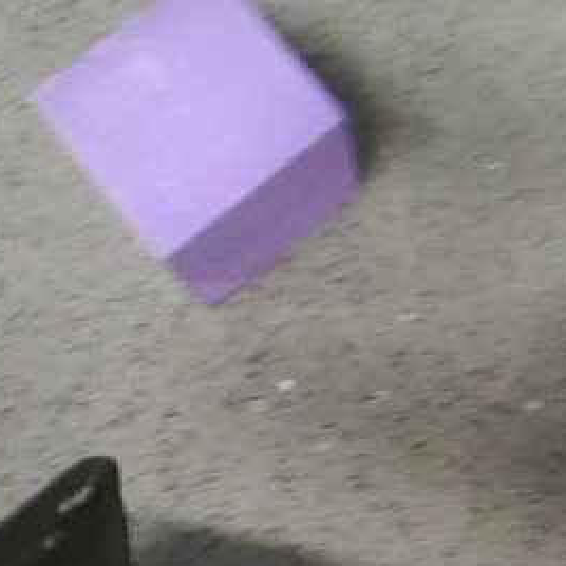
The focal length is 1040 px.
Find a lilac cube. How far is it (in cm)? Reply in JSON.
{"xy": [197, 121], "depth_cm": 27.0}
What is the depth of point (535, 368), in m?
0.316
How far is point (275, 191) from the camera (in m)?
0.277
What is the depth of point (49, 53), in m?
0.340
